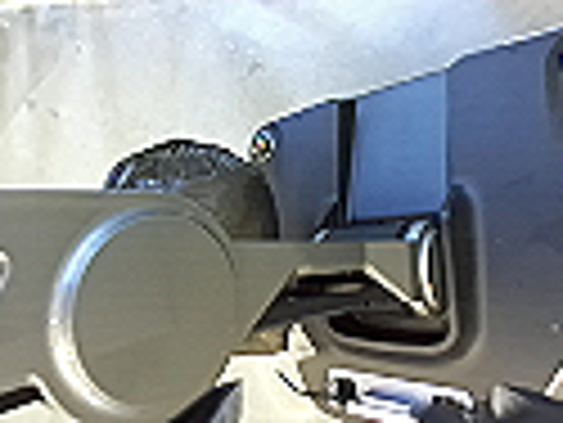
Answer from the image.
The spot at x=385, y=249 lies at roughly 441 mm from the camera.
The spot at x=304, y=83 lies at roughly 1044 mm from the camera.
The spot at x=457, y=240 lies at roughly 497 mm from the camera.
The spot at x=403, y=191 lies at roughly 596 mm from the camera.
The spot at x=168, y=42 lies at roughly 1459 mm from the camera.
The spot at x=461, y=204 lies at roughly 502 mm from the camera.
